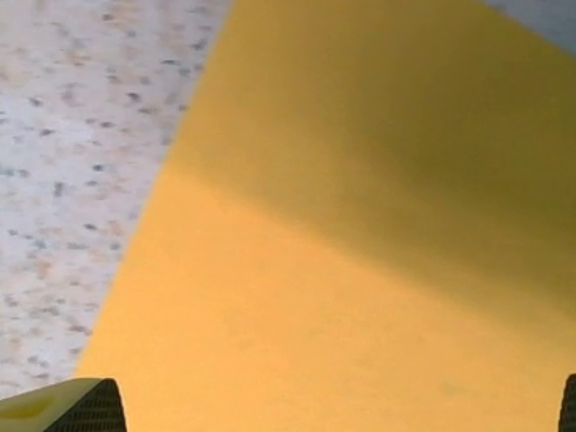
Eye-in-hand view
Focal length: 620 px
The scene depth at the point at (524, 167) is 4.1 in.
Of the point at (59, 178) and the point at (408, 18), the shallower in depth is the point at (408, 18).
The estimated distance from the point at (408, 18) to the point at (332, 119) is 0.9 in.
The point at (510, 235) appears at a camera distance of 4.3 in.
Seen from the camera, of the point at (332, 119) and the point at (237, 288) the further one is the point at (237, 288).
The estimated depth of the point at (130, 67) from the camera is 5.4 in.
Taking depth into account, the point at (130, 67) and the point at (524, 167) are 3.4 in apart.
